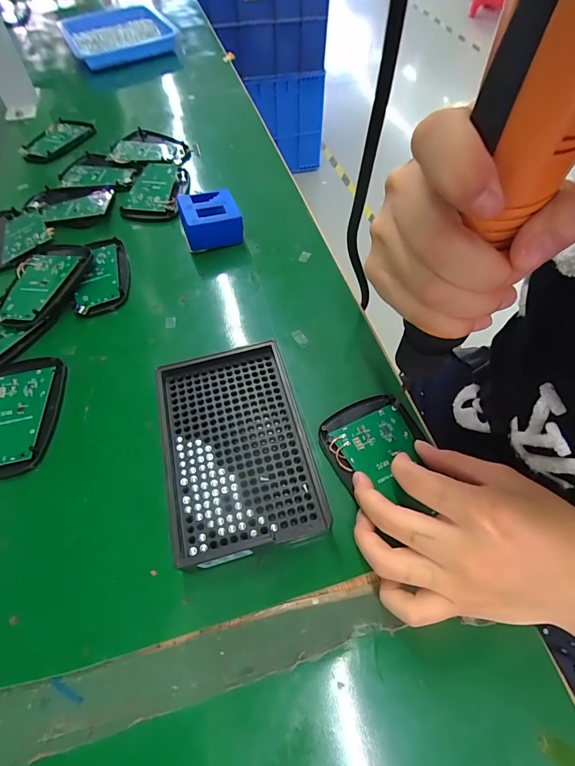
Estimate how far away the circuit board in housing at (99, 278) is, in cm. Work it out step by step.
Edges: (116, 238), (92, 316)
Actual size ≈ 7.7 cm
Apparent size = √((116 - 92)² + (316 - 238)²) = 82 px
Focal length ≈ 380 px
Distance from the camera = focal length × actual size / apparent size = 380 × 7.7 / 82 = 35.7 cm
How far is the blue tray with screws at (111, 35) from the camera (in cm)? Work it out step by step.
Edges: (71, 51), (174, 25)
Actual size ≈ 18.1 cm
Apparent size = √((174 - 71)² + (51 - 25)²) = 106 px
Distance from the camera = focal length × actual size / apparent size = 380 × 18.1 / 106 = 64.9 cm
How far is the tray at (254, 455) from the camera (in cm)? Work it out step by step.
Edges: (200, 357), (247, 555)
Actual size ≈ 13.5 cm
Apparent size = √((247 - 200)² + (555 - 357)²) = 204 px
Distance from the camera = focal length × actual size / apparent size = 380 × 13.5 / 204 = 25.1 cm
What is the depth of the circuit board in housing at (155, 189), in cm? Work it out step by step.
Edges: (123, 193), (189, 193)
Actual size ≈ 7.3 cm
Apparent size = 189 - 123 = 66 px
Distance from the camera = focal length × actual size / apparent size = 380 × 7.3 / 66 = 42.0 cm
